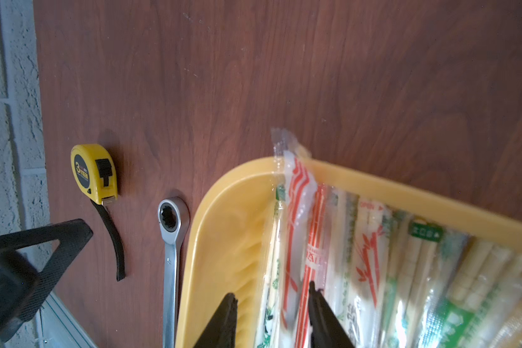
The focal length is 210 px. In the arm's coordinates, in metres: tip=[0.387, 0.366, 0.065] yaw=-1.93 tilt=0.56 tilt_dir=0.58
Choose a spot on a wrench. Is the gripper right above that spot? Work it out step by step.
Wrench: pixel (173, 211)
Going straight down, the gripper lands at: (302, 275)
Gap right in the picture: about -0.135 m
Gap up in the picture: about 0.013 m
Picture right, in the arm's axes = (cos(yaw), sin(yaw)) = (cos(-1.93), sin(-1.93)) = (-0.352, -0.936)
Picture up, in the arm's axes = (-sin(yaw), cos(yaw)) = (0.936, -0.352)
Move = gap right * picture right + gap up * picture up = -0.135 * (-0.352, -0.936) + 0.013 * (0.936, -0.352) = (0.060, 0.122) m
New position = tip + move = (0.387, 0.366) + (0.060, 0.122) = (0.447, 0.488) m
Length of the move = sqrt(0.060^2 + 0.122^2) = 0.136 m
Lined up (within 0.02 m)? 0.136 >= 0.02, so no
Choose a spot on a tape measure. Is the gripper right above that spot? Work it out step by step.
Tape measure: pixel (93, 168)
Going straight down, the gripper lands at: (302, 275)
Gap right in the picture: about -0.219 m
Gap up in the picture: about 0.049 m
Picture right, in the arm's axes = (cos(yaw), sin(yaw)) = (cos(-1.93), sin(-1.93)) = (-0.352, -0.936)
Picture up, in the arm's axes = (-sin(yaw), cos(yaw)) = (0.936, -0.352)
Move = gap right * picture right + gap up * picture up = -0.219 * (-0.352, -0.936) + 0.049 * (0.936, -0.352) = (0.123, 0.188) m
New position = tip + move = (0.387, 0.366) + (0.123, 0.188) = (0.510, 0.554) m
Length of the move = sqrt(0.123^2 + 0.188^2) = 0.225 m
Lined up (within 0.02 m)? 0.225 >= 0.02, so no
